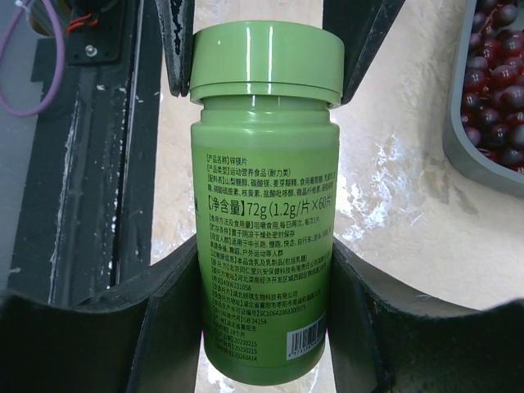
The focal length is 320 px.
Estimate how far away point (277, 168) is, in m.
0.088
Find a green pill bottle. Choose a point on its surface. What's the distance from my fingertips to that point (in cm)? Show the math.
Where the fingertips would meet: pixel (265, 240), depth ≈ 14.9 cm
Green pill bottle: pixel (266, 78), depth ≈ 8.2 cm
Forward = object depth - fingertip depth = 8.2 - 14.9 = -6.7 cm
Right of the fingertips ≈ 0.1 cm
Down from the fingertips ≈ -4.9 cm
Total distance = √(forward² + right² + down²) = √((-6.7)² + 0.1² + (-4.9)²) = 8.3 cm
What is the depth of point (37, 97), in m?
0.397
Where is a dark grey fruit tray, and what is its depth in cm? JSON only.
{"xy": [463, 155], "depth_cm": 28.9}
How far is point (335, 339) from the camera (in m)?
0.116
